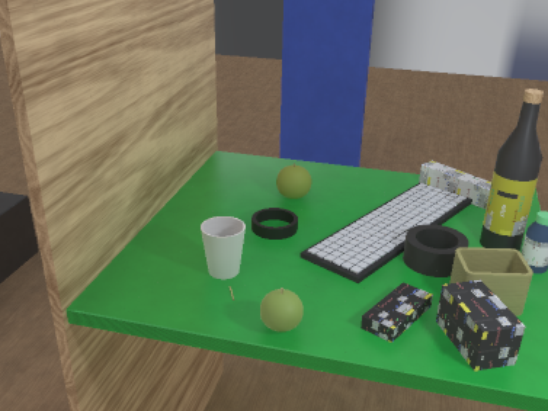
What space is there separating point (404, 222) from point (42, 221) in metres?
0.693

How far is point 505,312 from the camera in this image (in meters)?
0.904

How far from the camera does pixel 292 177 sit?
4.441ft

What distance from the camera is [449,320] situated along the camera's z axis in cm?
95.4

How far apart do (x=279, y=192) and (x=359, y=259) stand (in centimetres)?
31.5

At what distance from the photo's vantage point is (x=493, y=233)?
1.191m

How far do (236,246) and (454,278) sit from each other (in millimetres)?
369

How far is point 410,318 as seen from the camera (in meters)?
0.978

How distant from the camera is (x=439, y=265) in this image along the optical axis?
110.8cm

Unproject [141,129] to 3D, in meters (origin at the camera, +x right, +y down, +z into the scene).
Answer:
(-0.249, -0.142, 1.205)

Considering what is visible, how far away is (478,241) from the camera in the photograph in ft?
4.063

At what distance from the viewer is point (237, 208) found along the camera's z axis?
4.429ft

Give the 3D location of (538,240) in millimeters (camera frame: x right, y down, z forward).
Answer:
(464, 62, 1110)

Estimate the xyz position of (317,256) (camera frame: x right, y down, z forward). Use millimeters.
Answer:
(80, 93, 1149)

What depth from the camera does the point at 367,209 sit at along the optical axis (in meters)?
1.355
